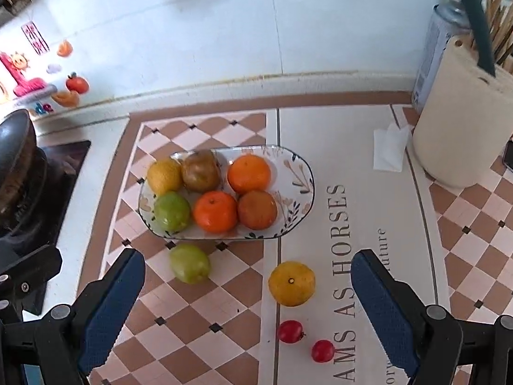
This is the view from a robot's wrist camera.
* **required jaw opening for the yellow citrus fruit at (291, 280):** 5.5 centimeters.
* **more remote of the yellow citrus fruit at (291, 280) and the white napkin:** The white napkin.
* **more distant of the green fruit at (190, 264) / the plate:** The plate.
